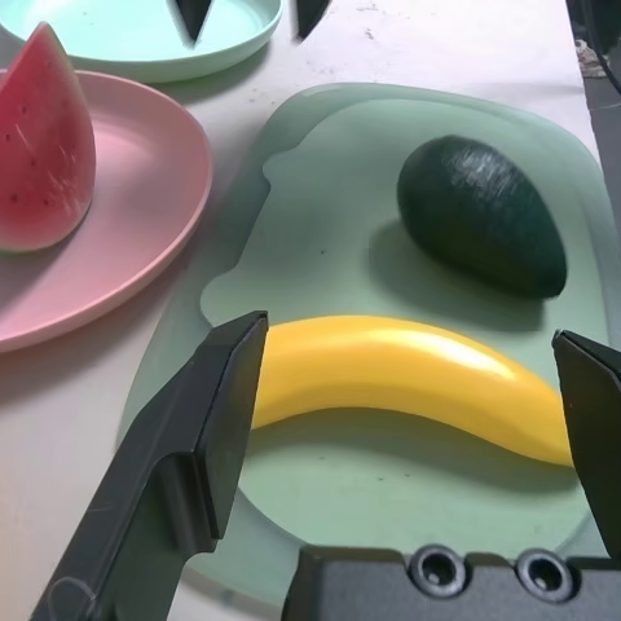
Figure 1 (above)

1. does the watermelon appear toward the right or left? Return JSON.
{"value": "left"}
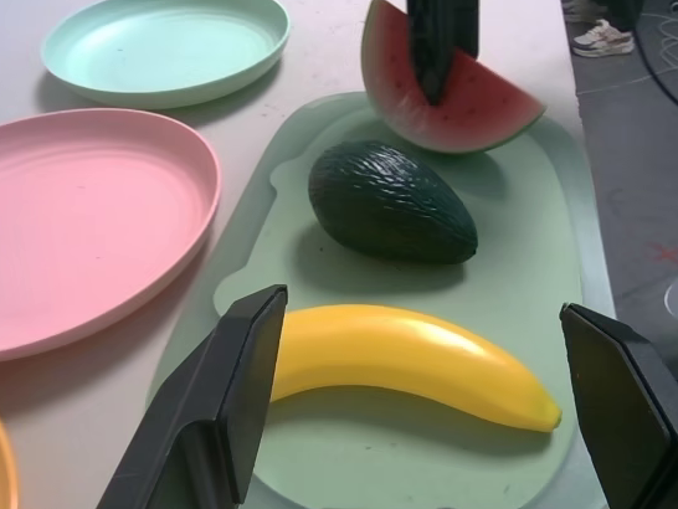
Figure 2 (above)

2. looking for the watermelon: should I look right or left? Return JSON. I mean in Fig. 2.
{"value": "right"}
